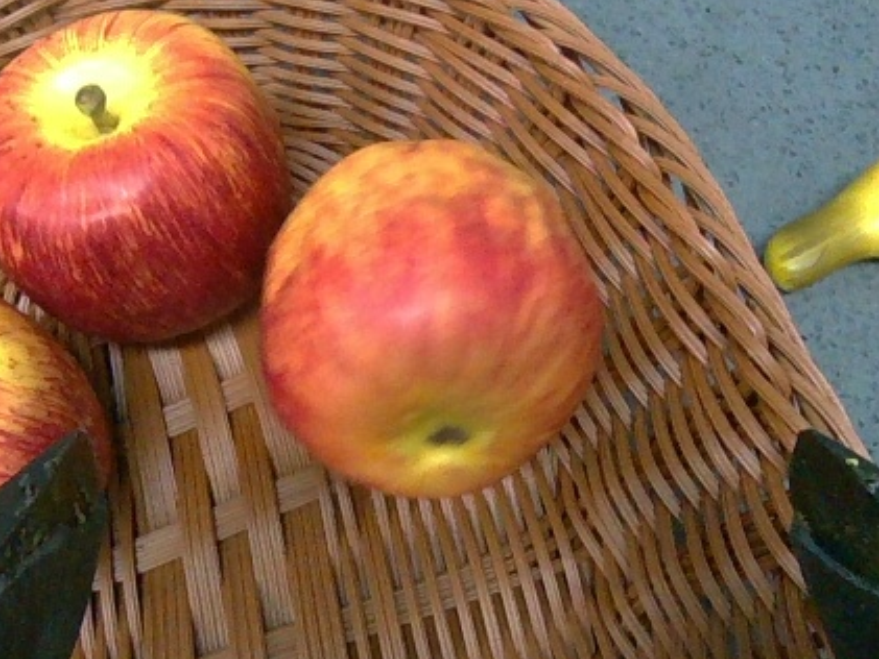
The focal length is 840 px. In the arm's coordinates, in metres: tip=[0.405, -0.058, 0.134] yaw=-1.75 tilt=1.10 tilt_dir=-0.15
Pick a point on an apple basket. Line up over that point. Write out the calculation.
Apple basket: at (606, 601)
Where the gripper would land: (408, 609)
Error right in the image: about 0.043 m
Error up in the image: about 0.001 m
Image right, in the arm's axes = (cos(yaw), sin(yaw)) = (cos(-1.75), sin(-1.75)) = (-0.178, -0.984)
Image up, in the arm's axes = (-sin(yaw), cos(yaw)) = (0.984, -0.178)
Move = error right * image right + error up * image up = 0.043 * (-0.178, -0.984) + 0.001 * (0.984, -0.178) = (-0.007, -0.042) m
Goal = tip + move = (0.405, -0.058) + (-0.007, -0.042) = (0.398, -0.100) m
Length of the move = sqrt((-0.007)^2 + (-0.042)^2) = 0.043 m
Lined up before moving (within 0.02 m)? 0.043 >= 0.02, so no
